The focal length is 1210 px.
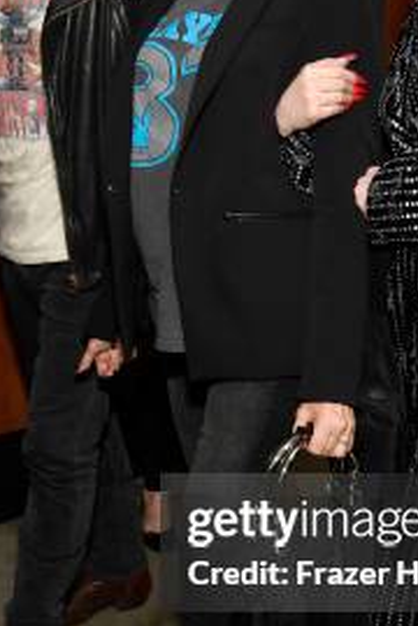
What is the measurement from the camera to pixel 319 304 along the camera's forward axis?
1.82 m

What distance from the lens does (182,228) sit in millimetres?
1894

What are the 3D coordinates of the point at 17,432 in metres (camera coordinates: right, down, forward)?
(-0.53, 0.33, 3.35)

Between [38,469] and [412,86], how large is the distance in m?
1.26

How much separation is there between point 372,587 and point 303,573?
0.13m

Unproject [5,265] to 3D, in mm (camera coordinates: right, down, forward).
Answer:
(-433, -102, 2599)

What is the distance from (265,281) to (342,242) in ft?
0.48

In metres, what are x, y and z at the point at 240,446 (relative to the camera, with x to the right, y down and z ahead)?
(0.05, 0.22, 1.95)

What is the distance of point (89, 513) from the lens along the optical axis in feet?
8.47

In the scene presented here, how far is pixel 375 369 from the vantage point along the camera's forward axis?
73.4 inches

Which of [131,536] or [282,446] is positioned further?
[131,536]

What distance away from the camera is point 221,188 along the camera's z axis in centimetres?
186

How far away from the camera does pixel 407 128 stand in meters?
1.69

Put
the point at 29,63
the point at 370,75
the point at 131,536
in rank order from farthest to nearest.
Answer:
1. the point at 131,536
2. the point at 29,63
3. the point at 370,75

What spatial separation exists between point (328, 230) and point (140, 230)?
37 centimetres

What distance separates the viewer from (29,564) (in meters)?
2.56

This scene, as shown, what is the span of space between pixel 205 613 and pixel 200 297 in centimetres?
53

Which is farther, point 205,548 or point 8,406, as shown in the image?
point 8,406

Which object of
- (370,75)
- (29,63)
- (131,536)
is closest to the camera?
(370,75)

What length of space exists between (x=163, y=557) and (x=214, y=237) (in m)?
1.49

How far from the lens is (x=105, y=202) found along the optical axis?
2.13 metres

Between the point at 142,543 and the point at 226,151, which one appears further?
the point at 142,543

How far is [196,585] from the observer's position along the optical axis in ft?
6.60
